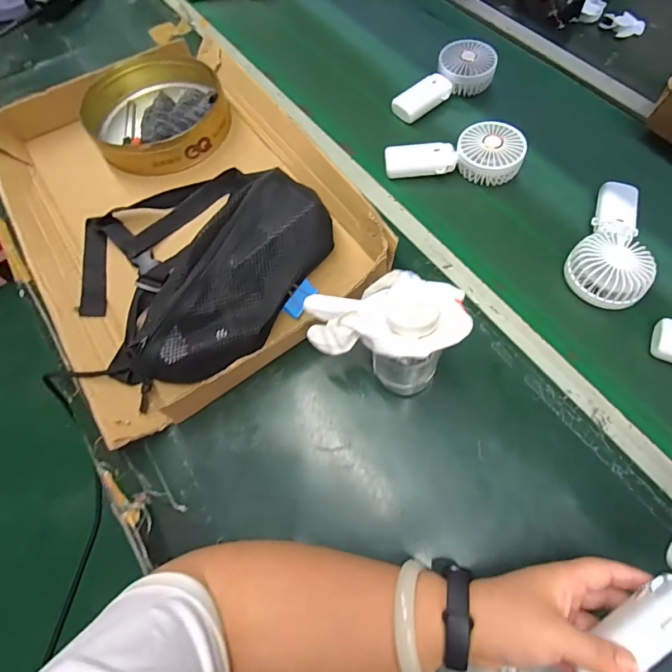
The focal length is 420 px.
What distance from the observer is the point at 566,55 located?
0.637 metres

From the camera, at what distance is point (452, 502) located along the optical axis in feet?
1.280

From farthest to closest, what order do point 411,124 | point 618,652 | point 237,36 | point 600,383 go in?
1. point 237,36
2. point 411,124
3. point 600,383
4. point 618,652

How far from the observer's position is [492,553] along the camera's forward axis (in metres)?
0.369

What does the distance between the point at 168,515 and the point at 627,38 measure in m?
0.972

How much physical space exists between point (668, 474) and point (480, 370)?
7.51 inches

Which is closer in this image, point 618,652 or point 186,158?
point 618,652

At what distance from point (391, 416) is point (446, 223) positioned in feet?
0.845

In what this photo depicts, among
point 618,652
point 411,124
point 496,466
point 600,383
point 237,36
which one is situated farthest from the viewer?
point 237,36

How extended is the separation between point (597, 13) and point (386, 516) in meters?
0.883

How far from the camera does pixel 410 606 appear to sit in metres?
0.307

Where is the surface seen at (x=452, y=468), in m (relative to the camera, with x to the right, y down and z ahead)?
(0.111, 0.125, 0.403)

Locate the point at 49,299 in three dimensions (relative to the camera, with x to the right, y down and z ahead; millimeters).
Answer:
(-311, -42, 481)

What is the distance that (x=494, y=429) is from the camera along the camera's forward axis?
1.348ft

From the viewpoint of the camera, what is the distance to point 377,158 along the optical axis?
1.890ft

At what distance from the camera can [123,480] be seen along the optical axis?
42.5 centimetres

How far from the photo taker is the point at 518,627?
0.962 ft

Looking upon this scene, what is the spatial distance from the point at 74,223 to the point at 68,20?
0.462m

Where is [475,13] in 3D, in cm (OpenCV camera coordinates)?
(25.5, -58.8, 71.1)

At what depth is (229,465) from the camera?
1.386 feet

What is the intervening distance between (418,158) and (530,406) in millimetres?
341

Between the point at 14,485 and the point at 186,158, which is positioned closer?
the point at 186,158
